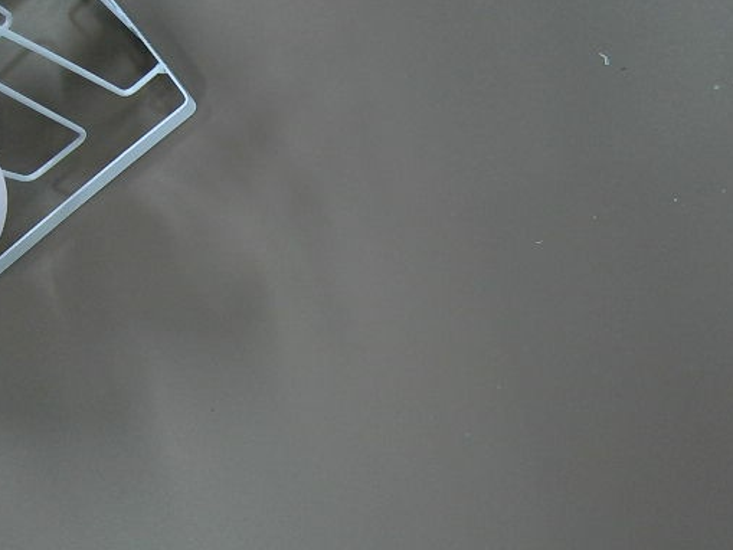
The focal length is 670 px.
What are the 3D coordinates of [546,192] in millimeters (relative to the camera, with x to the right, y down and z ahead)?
(98, -45, 365)

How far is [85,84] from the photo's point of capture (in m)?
0.385

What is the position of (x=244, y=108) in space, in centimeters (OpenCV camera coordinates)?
(-6.9, -9.4, 38.0)

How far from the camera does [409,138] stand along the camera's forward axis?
14.65 inches

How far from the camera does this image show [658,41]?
1.197 ft

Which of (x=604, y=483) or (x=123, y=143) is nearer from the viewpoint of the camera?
(x=604, y=483)

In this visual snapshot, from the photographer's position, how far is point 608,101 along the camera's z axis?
1.199ft

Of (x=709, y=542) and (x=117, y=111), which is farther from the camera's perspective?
(x=117, y=111)

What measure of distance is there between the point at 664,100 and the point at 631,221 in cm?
6.8

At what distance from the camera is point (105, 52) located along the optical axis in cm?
38.5

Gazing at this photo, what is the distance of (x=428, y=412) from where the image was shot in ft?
1.195

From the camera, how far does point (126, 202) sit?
382 mm

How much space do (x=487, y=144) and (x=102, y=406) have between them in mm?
261

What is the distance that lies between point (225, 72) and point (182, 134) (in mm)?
43

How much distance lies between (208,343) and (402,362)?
109 mm

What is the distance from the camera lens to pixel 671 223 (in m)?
0.360

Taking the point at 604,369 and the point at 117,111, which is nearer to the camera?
the point at 604,369

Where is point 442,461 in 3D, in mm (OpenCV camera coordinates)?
(41, 101, 362)

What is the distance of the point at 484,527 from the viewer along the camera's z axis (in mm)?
359

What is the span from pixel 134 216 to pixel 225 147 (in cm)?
6.5

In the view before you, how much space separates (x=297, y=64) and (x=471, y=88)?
3.89 inches
